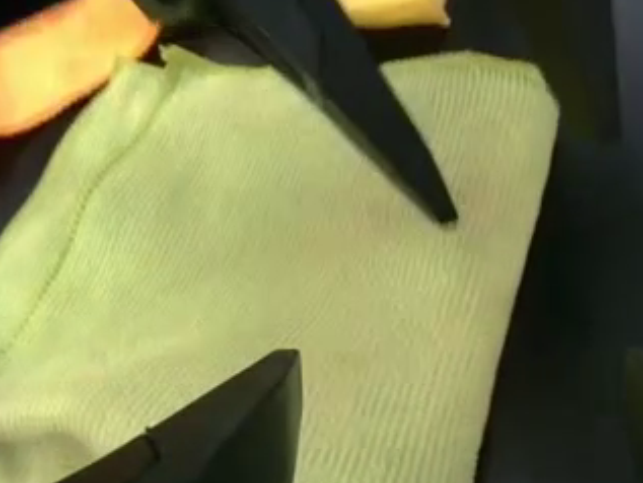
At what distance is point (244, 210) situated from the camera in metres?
0.202

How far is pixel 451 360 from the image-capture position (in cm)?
16.0

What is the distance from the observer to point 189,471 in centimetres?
6.7

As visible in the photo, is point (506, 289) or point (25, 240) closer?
point (506, 289)

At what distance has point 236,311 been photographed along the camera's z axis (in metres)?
0.183

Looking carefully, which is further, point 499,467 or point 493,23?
point 493,23

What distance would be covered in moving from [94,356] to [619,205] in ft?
0.497

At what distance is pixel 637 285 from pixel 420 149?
73 mm

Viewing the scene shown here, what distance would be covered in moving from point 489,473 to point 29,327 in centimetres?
13.8

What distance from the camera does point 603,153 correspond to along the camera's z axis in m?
0.184

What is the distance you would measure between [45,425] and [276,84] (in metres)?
0.123

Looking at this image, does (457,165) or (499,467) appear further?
(457,165)

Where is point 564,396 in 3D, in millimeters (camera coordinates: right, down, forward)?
(58, 37, 148)

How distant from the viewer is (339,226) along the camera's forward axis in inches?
7.45

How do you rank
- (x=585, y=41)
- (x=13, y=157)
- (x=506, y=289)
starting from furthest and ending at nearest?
(x=13, y=157)
(x=506, y=289)
(x=585, y=41)

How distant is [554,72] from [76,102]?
205 mm

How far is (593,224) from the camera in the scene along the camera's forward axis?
172 millimetres

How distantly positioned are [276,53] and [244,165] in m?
0.087

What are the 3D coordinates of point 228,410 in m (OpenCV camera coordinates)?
(-0.011, 0.021, 0.083)

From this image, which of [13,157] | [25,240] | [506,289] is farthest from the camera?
[13,157]

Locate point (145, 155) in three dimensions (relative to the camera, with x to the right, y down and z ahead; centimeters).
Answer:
(-5.6, -2.8, 22.2)

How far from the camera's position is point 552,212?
178 mm

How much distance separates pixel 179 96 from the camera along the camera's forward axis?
233 millimetres
